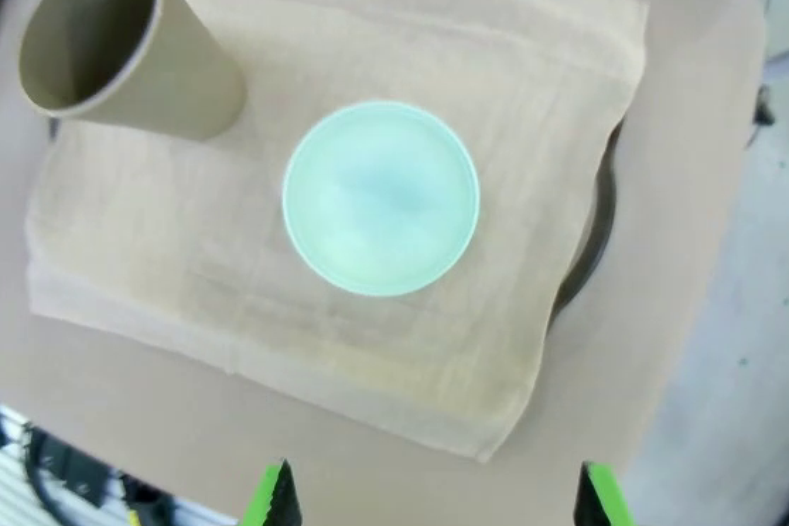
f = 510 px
Q: Is the mint bowl seen at (382, 197)'s width under 9 inches? Reply YES or NO.
A: YES
Q: the depth at the mint bowl seen at (382, 197) in inches? Just the number.
A: 11.9
